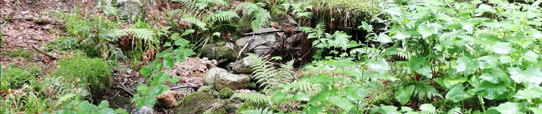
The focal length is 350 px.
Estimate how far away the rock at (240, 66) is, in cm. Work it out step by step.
Edge pixels: (231, 68), (252, 68)
Physical size ≈ 27.3 cm
Size in the image = 252 − 231 = 21 px
Depth = focal length × physical size ÷ size in the image = 350 × 27.3 ÷ 21 = 455.0 cm
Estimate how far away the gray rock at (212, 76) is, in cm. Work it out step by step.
Edge pixels: (204, 84), (225, 69)
Physical size ≈ 33.8 cm
Size in the image = √((225 − 204)² + (84 − 69)²) = 26 px
Depth = focal length × physical size ÷ size in the image = 350 × 33.8 ÷ 26 = 455.0 cm
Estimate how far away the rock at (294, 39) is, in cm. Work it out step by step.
Edge pixels: (286, 42), (302, 37)
Physical size ≈ 26.9 cm
Size in the image = √((302 − 286)² + (42 − 37)²) = 17 px
Depth = focal length × physical size ÷ size in the image = 350 × 26.9 ÷ 17 = 553.8 cm
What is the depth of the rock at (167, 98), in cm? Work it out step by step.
Edge pixels: (156, 100), (177, 100)
Physical size ≈ 22.3 cm
Size in the image = 177 − 156 = 21 px
Depth = focal length × physical size ÷ size in the image = 350 × 22.3 ÷ 21 = 371.7 cm
